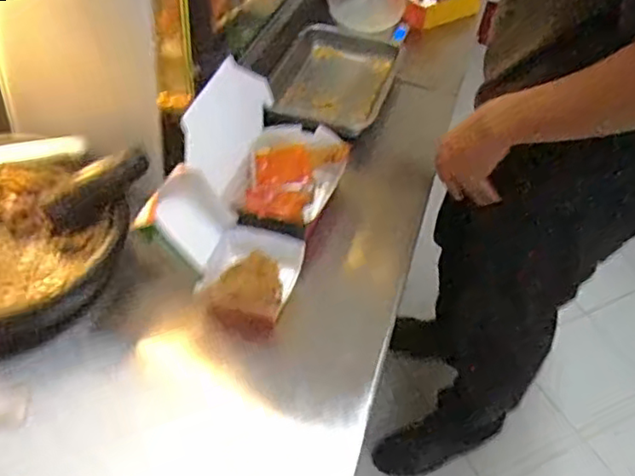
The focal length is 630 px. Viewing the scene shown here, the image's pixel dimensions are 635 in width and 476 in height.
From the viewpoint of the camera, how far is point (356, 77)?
1159 millimetres

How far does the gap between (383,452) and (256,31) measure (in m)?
1.021

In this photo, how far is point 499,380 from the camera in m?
1.536

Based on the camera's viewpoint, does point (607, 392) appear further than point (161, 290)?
Yes

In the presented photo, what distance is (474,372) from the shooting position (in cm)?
155.1

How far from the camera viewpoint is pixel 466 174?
85.9 cm

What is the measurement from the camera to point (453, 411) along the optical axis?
1.544 meters

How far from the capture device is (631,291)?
6.720ft

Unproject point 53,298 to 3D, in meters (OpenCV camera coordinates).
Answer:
(-0.312, 0.071, 0.751)

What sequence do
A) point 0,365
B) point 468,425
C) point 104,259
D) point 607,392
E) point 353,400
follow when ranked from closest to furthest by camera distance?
point 0,365
point 104,259
point 353,400
point 468,425
point 607,392

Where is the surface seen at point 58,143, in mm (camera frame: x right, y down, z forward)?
(-368, -134, 901)

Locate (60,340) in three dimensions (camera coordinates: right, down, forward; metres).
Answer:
(-0.307, 0.122, 0.760)

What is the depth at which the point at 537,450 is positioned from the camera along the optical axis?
4.911 ft

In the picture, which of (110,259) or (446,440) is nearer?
(110,259)

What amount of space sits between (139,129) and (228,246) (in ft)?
0.791

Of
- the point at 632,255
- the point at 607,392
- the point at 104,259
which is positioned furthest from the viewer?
the point at 632,255

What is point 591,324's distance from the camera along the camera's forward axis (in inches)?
70.99

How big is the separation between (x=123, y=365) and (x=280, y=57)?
624mm

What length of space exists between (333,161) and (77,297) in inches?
16.36

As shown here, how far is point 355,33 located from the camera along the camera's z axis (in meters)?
1.254

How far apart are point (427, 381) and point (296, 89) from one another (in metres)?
0.811

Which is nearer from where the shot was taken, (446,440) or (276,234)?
(276,234)

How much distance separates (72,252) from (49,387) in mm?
165
